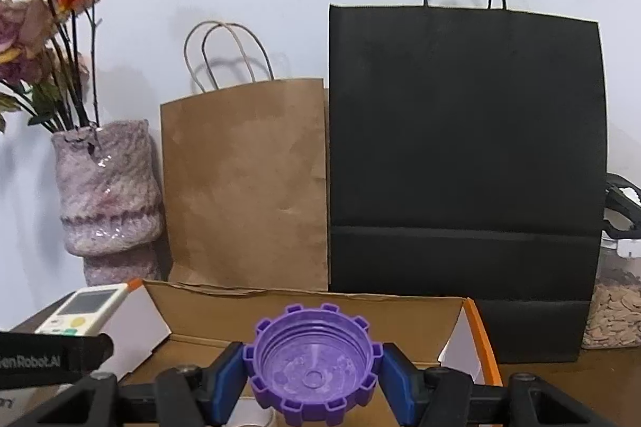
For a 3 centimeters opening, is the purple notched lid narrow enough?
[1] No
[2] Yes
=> 1
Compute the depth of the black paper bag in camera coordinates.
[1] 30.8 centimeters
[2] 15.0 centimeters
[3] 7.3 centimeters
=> 1
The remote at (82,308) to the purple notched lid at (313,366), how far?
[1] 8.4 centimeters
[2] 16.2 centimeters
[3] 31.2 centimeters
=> 2
